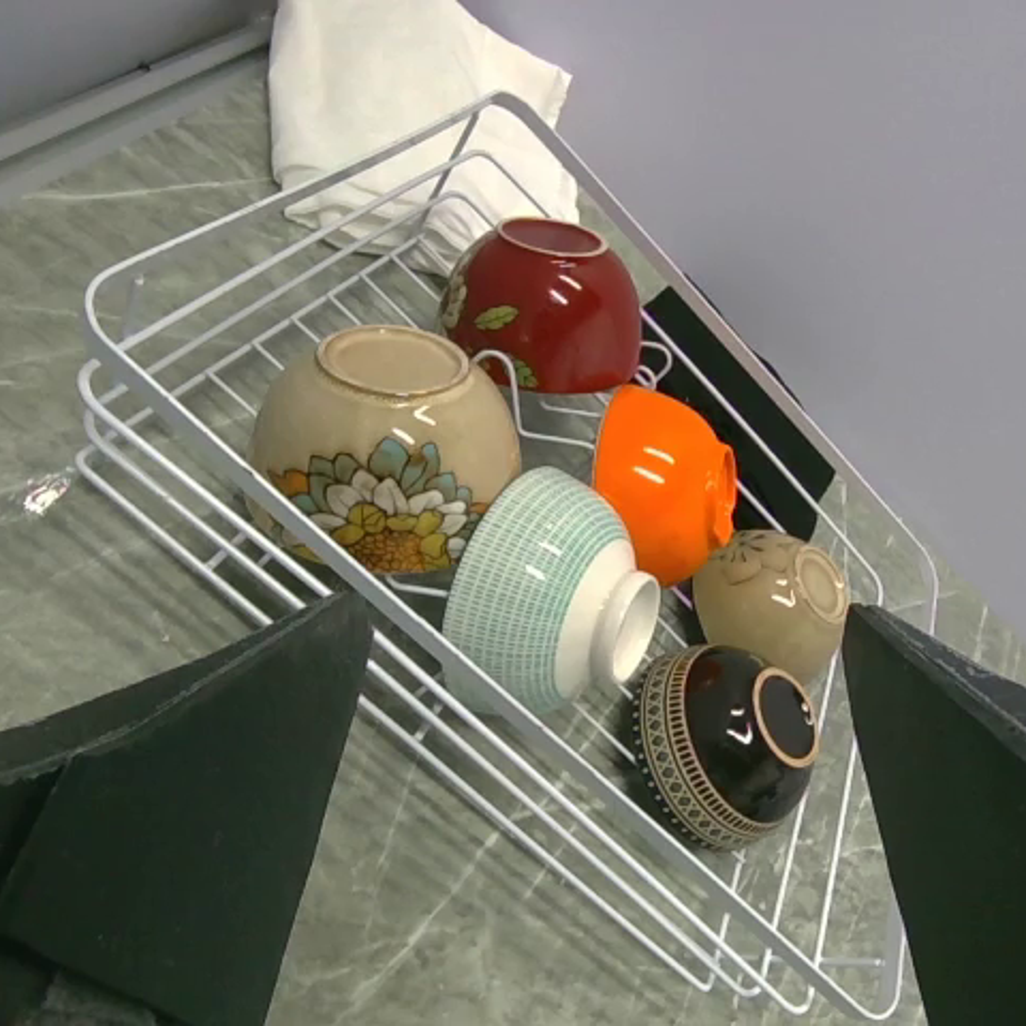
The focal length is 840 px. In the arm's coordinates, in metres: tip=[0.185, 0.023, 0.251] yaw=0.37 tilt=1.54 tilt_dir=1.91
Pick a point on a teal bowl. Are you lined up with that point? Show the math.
Teal bowl: pixel (543, 610)
Going straight down, the gripper lands at: (166, 870)
Gap right in the picture ≈ 0.076 m
Gap up in the picture ≈ 0.090 m
Picture right, in the arm's axes = (cos(yaw), sin(yaw)) = (cos(0.37), sin(0.37)) = (0.932, 0.362)
Picture up, in the arm's axes = (-sin(yaw), cos(yaw)) = (-0.362, 0.932)
Move = gap right × picture right + gap up × picture up = 0.076 × (0.932, 0.362) + 0.090 × (-0.362, 0.932) = (0.038, 0.111) m
Goal = tip + move = (0.185, 0.023) + (0.038, 0.111) = (0.223, 0.134) m
Distance to move = √(0.038² + 0.111²) = 0.117 m
Lined up (within 0.02 m)? 0.117 ≥ 0.02, so no
